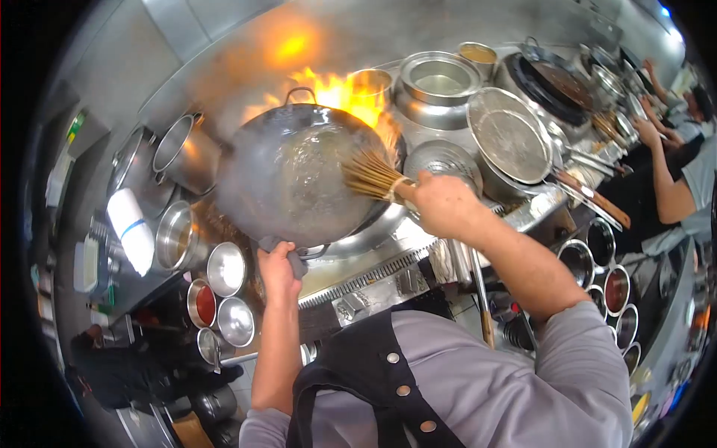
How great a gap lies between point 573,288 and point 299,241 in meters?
0.49

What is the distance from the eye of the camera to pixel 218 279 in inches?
22.45

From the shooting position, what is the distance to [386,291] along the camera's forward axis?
57.8cm

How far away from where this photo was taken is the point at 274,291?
0.33 metres

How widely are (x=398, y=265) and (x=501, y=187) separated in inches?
15.81

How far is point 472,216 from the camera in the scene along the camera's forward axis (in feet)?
0.93

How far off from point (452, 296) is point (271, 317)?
1150mm

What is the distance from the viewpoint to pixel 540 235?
172.7cm

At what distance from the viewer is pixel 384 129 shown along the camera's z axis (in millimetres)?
602

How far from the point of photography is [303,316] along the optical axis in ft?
1.93

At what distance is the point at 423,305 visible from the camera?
1271 millimetres

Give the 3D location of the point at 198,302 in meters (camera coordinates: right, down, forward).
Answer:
(-0.621, 0.284, 0.570)

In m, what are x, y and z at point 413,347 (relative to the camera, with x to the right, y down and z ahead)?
(0.043, 0.161, 0.257)

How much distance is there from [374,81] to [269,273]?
2.362 ft

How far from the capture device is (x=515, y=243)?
0.876ft

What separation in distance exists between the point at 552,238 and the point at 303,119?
1848 millimetres

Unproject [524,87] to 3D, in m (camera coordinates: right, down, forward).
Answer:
(0.590, -0.538, 0.682)

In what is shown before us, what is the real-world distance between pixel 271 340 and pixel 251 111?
590 millimetres
